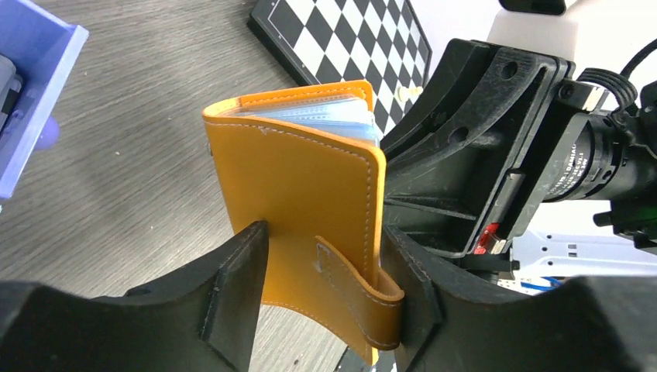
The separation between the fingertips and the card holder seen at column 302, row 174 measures 39 millimeters.
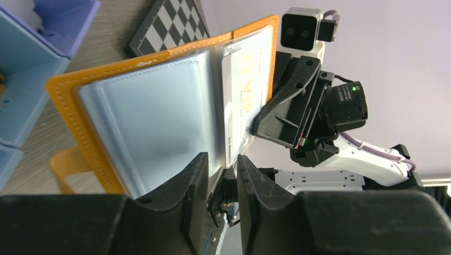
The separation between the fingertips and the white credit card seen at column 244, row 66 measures 61 millimeters.
